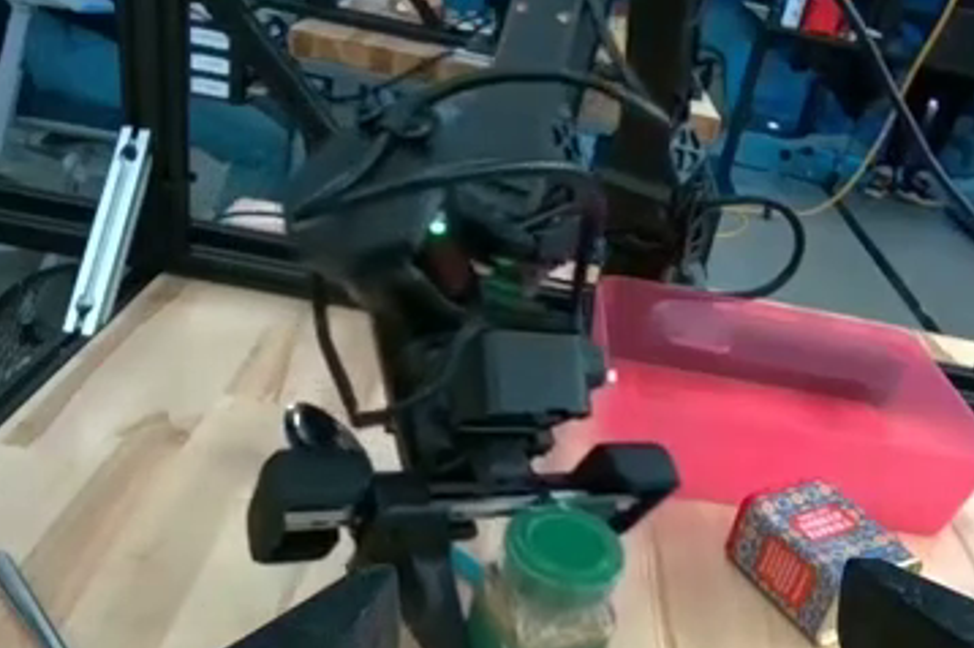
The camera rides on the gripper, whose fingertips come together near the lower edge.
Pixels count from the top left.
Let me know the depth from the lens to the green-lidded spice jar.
approx. 31.5 centimeters
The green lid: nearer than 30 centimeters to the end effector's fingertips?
yep
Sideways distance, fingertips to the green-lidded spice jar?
1.6 centimeters to the left
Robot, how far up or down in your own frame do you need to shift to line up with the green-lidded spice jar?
10.5 centimeters down
